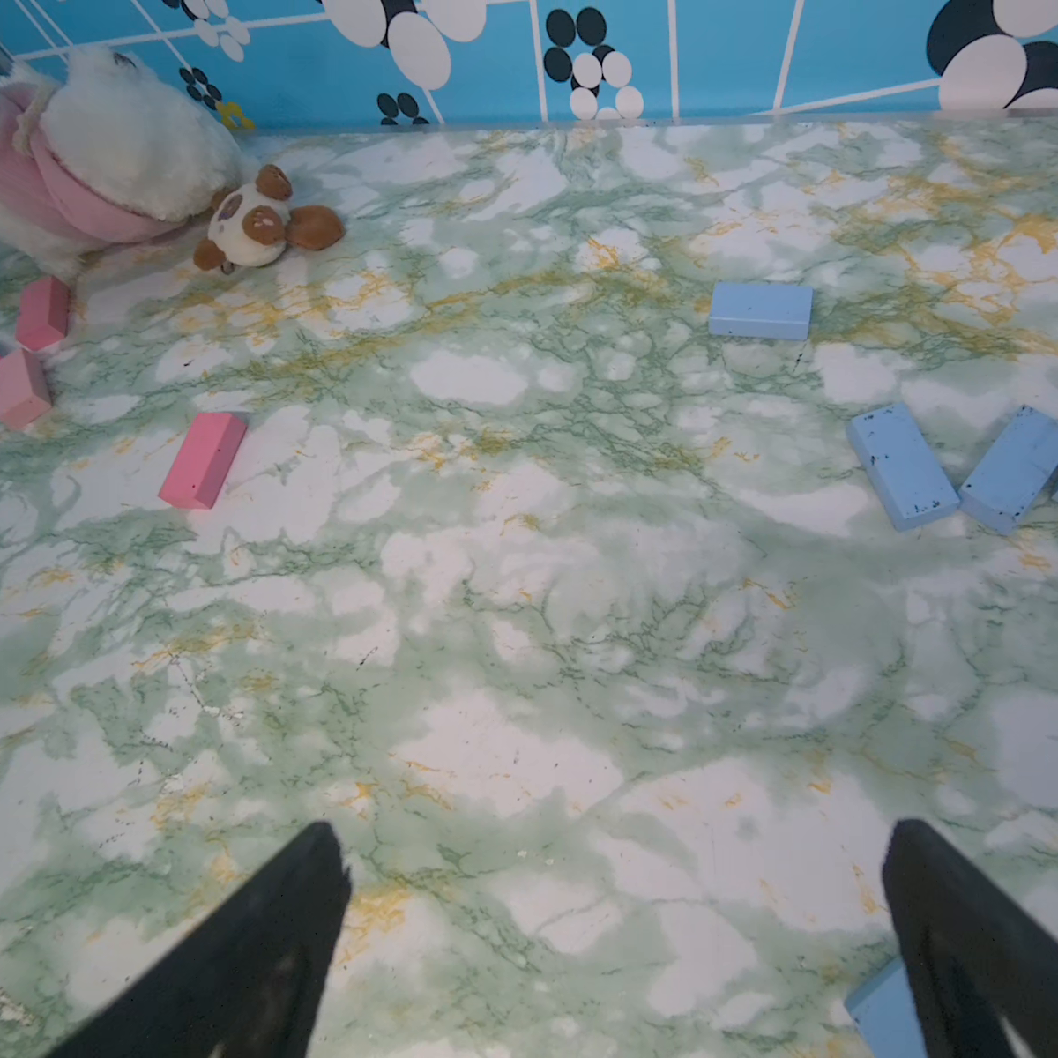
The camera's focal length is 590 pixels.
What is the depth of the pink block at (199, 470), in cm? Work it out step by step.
Real span: about 6.4 cm
Edges: (182, 508), (226, 413)
Span in the image = sqrt((226 - 182)^2 + (508 - 413)^2) = 105 px
Depth = focal length * real span / span in the image = 590 * 6.4 / 105 = 36.0 cm
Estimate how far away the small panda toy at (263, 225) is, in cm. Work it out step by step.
Real span: about 6.1 cm
Edges: (251, 183), (273, 260)
Span in the image = sqrt((273 - 251)^2 + (260 - 183)^2) = 80 px
Depth = focal length * real span / span in the image = 590 * 6.1 / 80 = 45.0 cm
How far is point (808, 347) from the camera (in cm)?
35.9
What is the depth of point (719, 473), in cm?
33.1
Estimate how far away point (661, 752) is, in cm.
27.3
